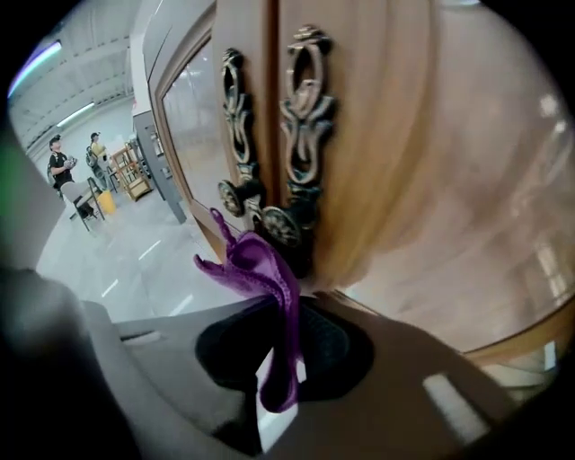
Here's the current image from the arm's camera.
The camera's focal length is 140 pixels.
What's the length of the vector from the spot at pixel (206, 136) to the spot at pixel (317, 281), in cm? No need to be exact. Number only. 17
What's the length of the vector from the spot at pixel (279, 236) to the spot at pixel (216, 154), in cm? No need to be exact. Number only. 10
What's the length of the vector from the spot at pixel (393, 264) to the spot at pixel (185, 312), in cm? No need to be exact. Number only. 74
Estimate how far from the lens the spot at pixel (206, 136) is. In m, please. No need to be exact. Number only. 0.10
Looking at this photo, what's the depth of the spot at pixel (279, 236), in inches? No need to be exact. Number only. 3
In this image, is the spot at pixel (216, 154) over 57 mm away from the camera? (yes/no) yes
